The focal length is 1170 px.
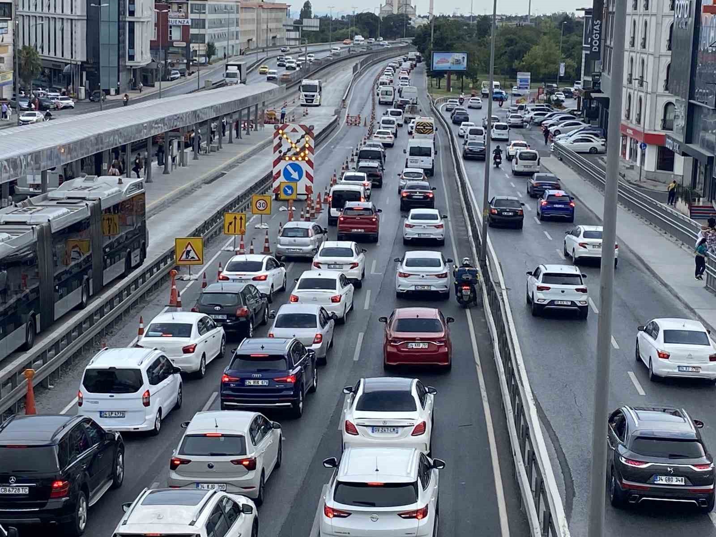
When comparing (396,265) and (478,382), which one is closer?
(478,382)

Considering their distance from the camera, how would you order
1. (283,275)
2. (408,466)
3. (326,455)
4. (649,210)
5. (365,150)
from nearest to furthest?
(408,466) → (326,455) → (283,275) → (649,210) → (365,150)

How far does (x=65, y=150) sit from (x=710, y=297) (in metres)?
22.3

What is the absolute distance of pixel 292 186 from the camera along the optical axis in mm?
42406

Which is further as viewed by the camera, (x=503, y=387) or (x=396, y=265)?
(x=396, y=265)

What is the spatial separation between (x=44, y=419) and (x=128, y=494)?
1.99 m

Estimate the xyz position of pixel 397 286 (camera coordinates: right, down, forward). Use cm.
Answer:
(110, 51, 3300)

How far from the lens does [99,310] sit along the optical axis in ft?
90.3

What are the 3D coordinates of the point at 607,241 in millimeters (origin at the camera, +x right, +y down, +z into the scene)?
(2546, -276, 11938)

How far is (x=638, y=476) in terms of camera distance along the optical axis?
16.4 metres

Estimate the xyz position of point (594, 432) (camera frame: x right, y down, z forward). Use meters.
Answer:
(2.48, 1.72, 12.24)

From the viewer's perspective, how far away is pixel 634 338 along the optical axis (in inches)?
1139

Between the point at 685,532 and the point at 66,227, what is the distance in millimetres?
17149

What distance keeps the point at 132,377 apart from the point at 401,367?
7.06m

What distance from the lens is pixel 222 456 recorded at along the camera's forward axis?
16188mm

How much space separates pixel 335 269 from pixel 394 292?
189 centimetres

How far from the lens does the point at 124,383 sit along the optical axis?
65.1ft

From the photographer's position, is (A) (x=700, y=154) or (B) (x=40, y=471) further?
(A) (x=700, y=154)

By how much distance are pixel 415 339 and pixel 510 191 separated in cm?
3758

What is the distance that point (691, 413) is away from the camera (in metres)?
22.4

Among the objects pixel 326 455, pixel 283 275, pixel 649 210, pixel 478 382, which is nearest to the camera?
pixel 326 455

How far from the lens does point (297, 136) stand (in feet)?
138

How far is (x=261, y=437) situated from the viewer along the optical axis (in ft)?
56.0
